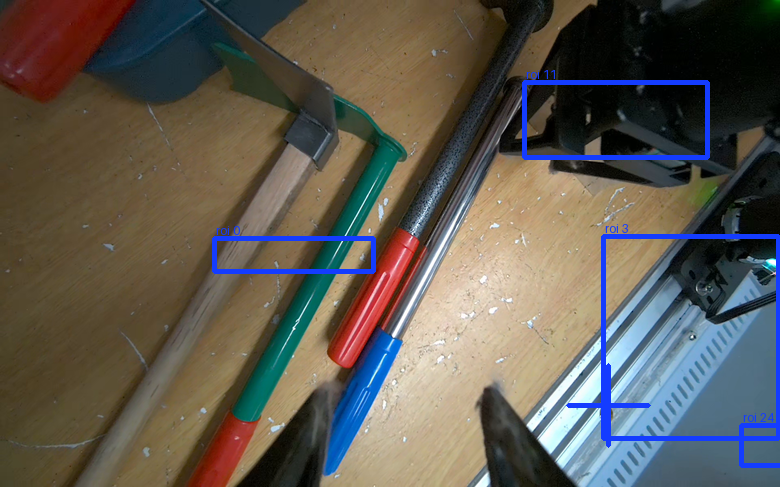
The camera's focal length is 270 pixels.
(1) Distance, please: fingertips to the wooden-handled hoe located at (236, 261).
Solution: 6.4 inches from the fingertips.
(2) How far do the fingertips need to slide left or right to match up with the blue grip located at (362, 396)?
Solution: Roughly 1.0 inches to the left for the blue grip located at (362, 396).
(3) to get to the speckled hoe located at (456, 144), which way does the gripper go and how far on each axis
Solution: That's 2.0 inches to the right, 2.2 inches up and 7.1 inches forward.
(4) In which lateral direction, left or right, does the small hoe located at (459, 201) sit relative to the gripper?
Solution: Right, that's it.
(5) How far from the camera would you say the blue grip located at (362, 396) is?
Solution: Around 8.5 inches.
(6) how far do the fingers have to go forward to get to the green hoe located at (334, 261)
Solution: That'd be 5.0 inches.
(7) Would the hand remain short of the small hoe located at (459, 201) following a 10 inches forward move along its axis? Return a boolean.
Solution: false
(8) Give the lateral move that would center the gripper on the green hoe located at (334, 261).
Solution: 1.9 inches to the left, more or less.
